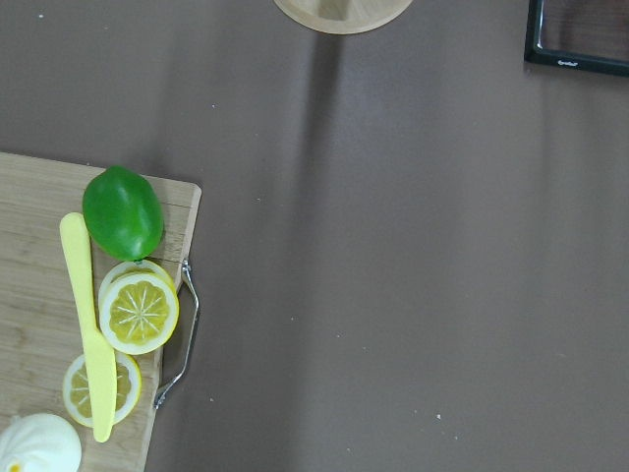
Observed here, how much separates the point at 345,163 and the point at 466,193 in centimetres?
10.4

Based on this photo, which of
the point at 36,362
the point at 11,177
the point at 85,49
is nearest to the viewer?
the point at 36,362

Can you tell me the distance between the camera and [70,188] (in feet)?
1.21

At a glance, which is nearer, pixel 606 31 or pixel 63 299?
pixel 63 299

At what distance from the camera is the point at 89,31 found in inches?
16.06

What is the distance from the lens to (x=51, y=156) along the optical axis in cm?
39.1

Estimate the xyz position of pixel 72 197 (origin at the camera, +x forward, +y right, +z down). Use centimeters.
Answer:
(36.8, -19.7, -3.0)

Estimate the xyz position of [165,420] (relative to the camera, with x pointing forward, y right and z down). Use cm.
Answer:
(35.5, -11.7, 14.6)

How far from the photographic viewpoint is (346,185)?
38.2 centimetres

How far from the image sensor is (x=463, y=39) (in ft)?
1.31

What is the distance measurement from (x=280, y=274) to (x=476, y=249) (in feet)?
0.53

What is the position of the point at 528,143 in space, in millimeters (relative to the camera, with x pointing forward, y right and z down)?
(384, 181, -77)

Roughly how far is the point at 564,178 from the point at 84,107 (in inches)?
16.39

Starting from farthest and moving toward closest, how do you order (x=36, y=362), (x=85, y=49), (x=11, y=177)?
(x=85, y=49), (x=11, y=177), (x=36, y=362)

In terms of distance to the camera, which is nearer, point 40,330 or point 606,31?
point 40,330

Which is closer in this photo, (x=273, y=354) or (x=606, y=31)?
(x=273, y=354)

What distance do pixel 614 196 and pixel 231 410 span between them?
0.36 metres

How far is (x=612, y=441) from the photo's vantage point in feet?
1.14

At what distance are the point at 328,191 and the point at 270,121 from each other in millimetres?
80

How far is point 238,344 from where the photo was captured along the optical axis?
1.191 ft

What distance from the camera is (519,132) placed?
385 mm

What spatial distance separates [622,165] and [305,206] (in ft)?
0.88

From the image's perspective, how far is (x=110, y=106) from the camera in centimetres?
39.7
